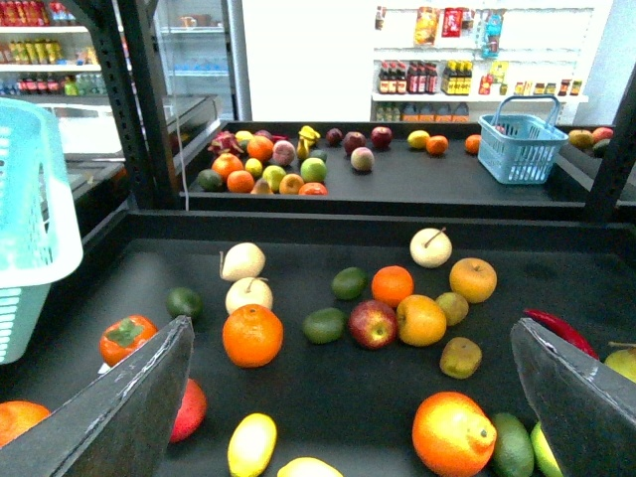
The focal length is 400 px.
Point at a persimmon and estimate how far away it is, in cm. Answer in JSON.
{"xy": [127, 338], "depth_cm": 61.0}
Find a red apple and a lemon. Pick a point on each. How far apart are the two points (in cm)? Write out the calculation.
Red apple: pixel (373, 324), depth ~ 66.6 cm
Lemon: pixel (251, 445), depth ~ 49.1 cm
Offset in the image plane ~ 21.0 cm
Depth offset = 66.6 - 49.1 = 17.5 cm
Distance = sqrt(offset in the image plane**2 + depth offset**2) = sqrt(21.0**2 + 17.5**2) = 27.3 cm
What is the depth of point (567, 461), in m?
0.081
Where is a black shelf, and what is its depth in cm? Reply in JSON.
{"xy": [328, 393], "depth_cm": 61.0}
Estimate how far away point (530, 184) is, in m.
1.417
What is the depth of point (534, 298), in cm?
80.5
